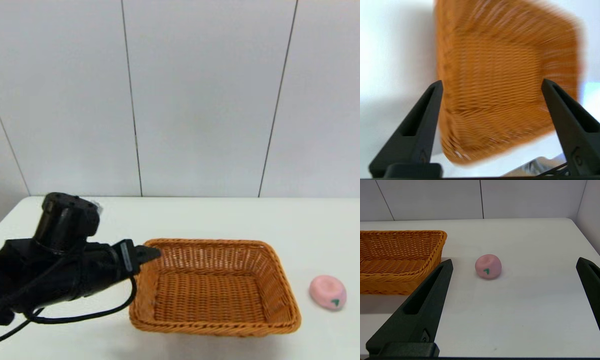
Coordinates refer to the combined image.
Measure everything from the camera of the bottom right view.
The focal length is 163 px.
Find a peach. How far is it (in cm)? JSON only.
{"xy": [488, 266], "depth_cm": 35.0}
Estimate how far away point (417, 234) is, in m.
0.416
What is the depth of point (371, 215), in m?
0.659
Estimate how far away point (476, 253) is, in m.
0.456
